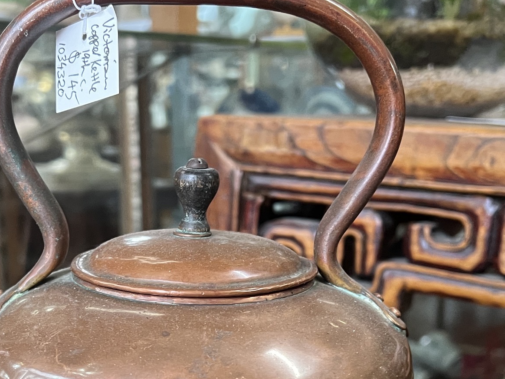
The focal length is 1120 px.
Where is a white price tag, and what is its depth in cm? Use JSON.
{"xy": [86, 61], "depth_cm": 52.9}
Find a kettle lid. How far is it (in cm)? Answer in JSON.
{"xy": [193, 254], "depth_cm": 49.9}
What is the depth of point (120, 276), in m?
0.499
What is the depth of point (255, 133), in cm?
79.6
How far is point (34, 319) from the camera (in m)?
0.497
